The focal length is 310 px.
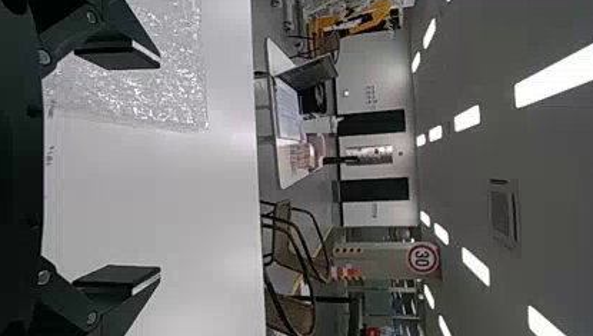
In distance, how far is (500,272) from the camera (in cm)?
396.0

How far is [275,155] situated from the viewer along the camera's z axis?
121.1 centimetres

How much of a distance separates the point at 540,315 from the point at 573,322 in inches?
19.68

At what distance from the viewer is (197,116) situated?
403 millimetres

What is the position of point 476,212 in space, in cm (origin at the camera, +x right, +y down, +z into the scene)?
(278.7, 68.7, 471.9)

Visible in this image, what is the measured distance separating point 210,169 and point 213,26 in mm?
247

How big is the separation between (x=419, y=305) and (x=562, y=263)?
7047 millimetres

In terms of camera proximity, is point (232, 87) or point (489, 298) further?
point (489, 298)

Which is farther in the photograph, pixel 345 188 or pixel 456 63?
pixel 345 188

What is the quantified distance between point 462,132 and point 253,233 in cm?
542.8

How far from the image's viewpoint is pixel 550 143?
9.024ft

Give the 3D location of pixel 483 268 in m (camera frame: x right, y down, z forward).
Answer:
(2.793, 1.495, 4.544)

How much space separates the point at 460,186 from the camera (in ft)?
17.643

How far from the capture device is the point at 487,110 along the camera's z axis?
410.5 cm

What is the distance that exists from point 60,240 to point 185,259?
18.2 centimetres

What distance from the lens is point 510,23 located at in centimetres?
338.8

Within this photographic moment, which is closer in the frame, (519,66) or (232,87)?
(232,87)

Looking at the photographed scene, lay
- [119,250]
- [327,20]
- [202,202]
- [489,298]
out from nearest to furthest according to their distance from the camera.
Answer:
[119,250], [202,202], [489,298], [327,20]

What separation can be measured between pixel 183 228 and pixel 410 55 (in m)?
9.048

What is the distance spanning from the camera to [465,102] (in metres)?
4.962

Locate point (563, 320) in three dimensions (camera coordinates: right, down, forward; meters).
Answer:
(2.397, 1.374, 2.724)

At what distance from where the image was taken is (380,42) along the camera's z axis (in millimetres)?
8400

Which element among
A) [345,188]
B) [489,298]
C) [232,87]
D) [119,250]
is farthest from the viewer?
[345,188]
